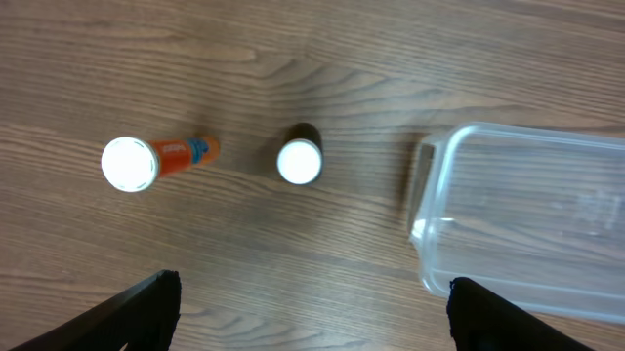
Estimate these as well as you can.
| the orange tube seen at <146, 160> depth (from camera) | 19.2 cm |
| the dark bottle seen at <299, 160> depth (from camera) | 21.2 cm |
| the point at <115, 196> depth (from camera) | 33.7 cm |
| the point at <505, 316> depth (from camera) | 6.9 cm |
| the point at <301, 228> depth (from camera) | 33.6 cm |
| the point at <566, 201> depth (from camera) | 32.2 cm |
